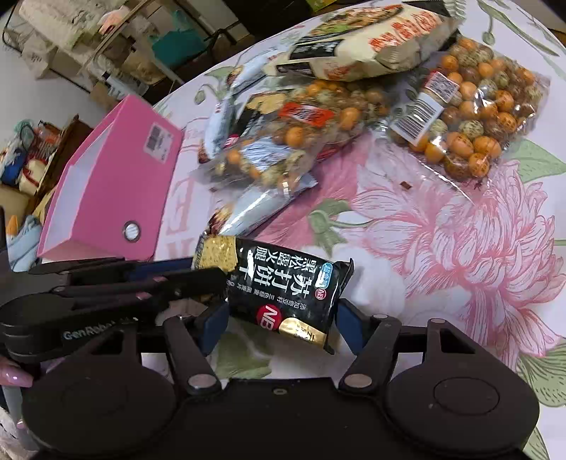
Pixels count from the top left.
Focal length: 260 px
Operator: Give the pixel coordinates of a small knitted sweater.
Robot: Not in this picture.
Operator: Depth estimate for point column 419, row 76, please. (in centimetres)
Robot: 17.4 cm.
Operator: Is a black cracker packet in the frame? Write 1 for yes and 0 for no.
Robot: 1
